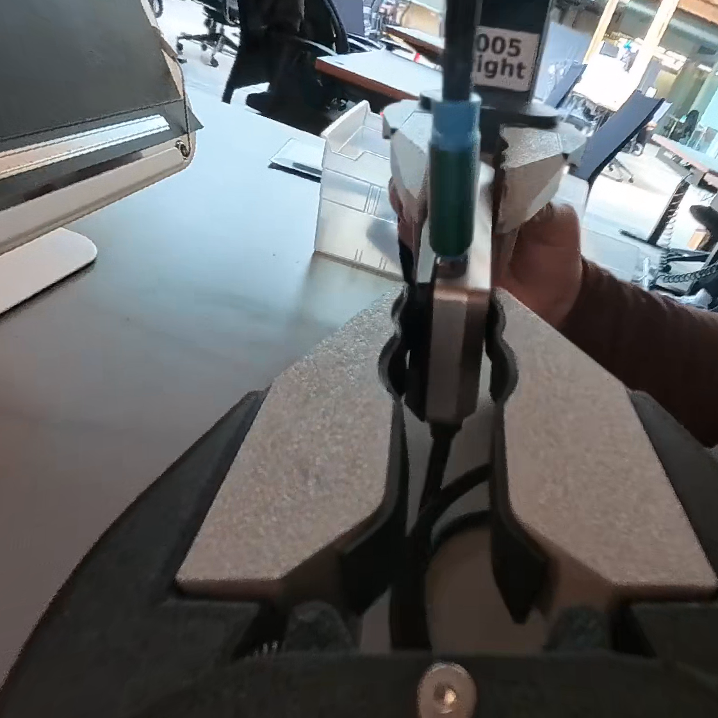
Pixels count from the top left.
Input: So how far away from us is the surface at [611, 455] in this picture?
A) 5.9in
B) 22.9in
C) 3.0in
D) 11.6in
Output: C)
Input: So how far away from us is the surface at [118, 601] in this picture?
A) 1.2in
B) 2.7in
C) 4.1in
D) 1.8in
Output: B)
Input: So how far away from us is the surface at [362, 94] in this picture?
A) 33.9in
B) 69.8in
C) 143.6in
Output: B)
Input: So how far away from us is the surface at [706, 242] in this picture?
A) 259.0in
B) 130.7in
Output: B)
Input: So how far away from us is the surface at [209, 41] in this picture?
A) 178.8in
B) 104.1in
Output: A)
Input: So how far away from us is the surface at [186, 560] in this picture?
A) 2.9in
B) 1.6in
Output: A)
